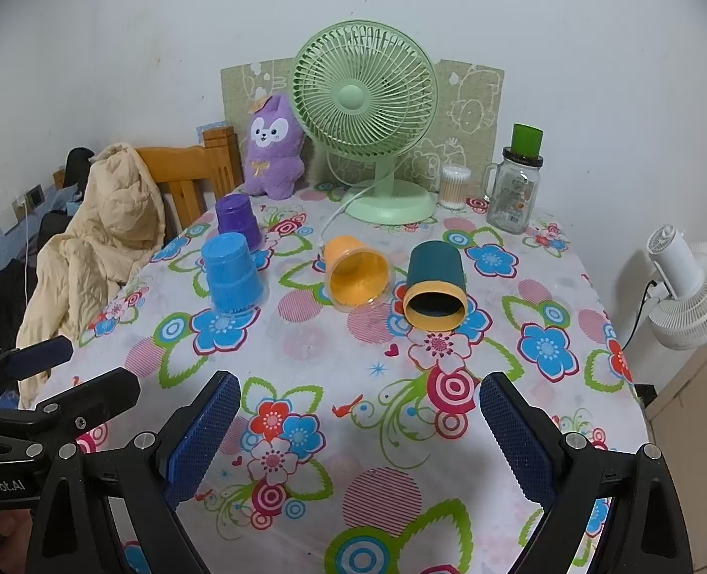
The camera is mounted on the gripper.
Q: distance between the green desk fan at pixel (x=366, y=121) and the beige coat at pixel (x=106, y=246)?
0.683 metres
Q: distance between the purple cup at pixel (x=238, y=221) and the purple plush toy at pixel (x=274, y=146)?
0.221 metres
Q: distance between the cotton swab jar at pixel (x=455, y=189) and the orange cup at pixel (x=355, y=271)?
0.287 metres
Q: distance between the blue cup at pixel (x=231, y=273) and the green lid at pixel (x=527, y=141)?
0.469 metres
